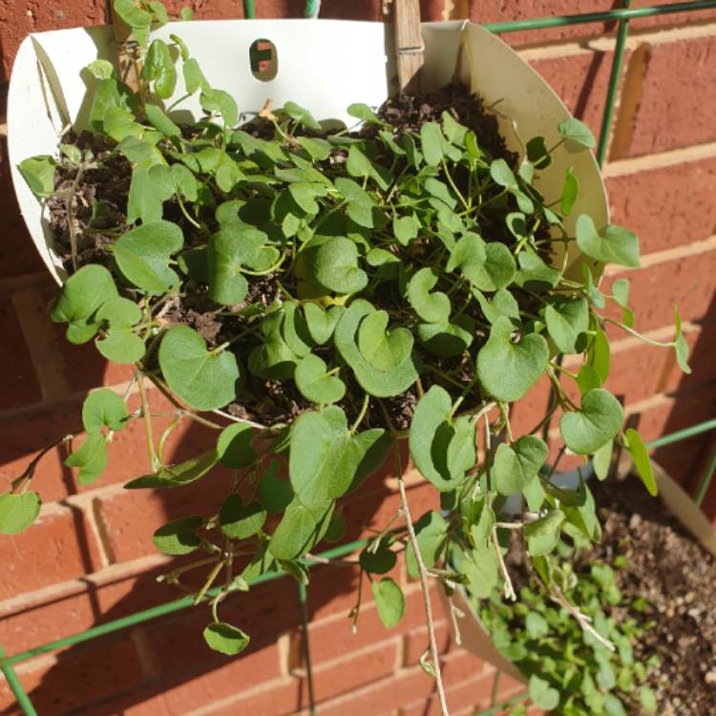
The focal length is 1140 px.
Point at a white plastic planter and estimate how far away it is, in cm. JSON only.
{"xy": [299, 77], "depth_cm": 57.6}
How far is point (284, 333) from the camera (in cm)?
48.0
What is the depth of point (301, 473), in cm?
45.7
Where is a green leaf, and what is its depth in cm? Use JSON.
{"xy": [434, 439], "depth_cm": 47.8}
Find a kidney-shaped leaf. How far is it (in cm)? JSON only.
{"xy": [511, 362], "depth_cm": 48.1}
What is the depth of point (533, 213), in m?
0.552
